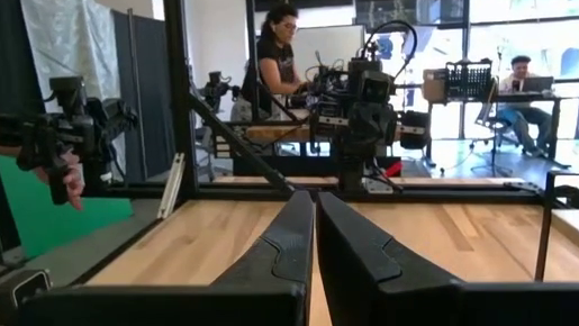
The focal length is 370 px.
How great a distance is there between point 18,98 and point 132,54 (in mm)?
904

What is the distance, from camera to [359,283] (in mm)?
69

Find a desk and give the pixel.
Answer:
(528, 97)

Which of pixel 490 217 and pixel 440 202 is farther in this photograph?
pixel 440 202

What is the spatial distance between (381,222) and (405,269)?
45.8cm

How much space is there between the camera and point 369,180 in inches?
24.49

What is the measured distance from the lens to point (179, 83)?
2.238 ft

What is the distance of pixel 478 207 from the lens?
521 mm

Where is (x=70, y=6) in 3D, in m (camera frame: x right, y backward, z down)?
(-1.302, -2.117, -0.931)

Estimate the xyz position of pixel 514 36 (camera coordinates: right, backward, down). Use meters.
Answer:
(2.071, -3.341, -1.165)

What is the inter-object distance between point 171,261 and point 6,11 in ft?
6.991

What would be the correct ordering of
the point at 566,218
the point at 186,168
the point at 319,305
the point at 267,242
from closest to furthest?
the point at 267,242 → the point at 566,218 → the point at 319,305 → the point at 186,168

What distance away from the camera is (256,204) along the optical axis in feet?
1.960

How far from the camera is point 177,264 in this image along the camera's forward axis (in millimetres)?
446

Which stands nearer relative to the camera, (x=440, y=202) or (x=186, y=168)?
(x=440, y=202)

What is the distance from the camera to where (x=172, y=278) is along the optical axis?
422 mm

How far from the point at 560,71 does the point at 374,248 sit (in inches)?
165.04

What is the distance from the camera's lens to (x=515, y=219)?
1.567ft
